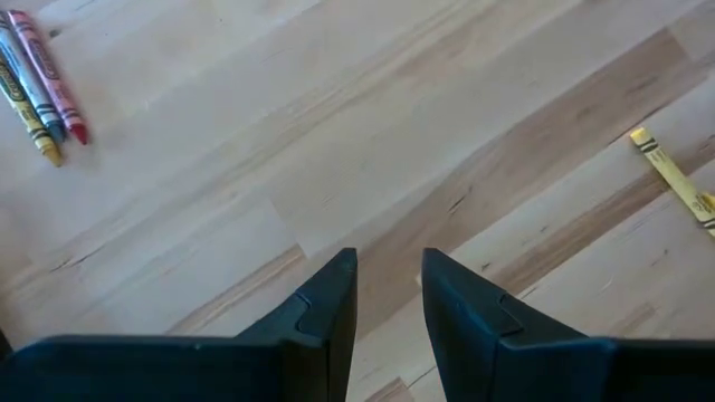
If the camera image were accidentally flipped horizontally twice, which side of the gripper would the pink crayon located at (20, 21) be on, right or left?
left

Which is horizontally closer to the right edge of the image, the yellow crayon located at (698, 200) or the pink crayon located at (20, 21)?
the yellow crayon

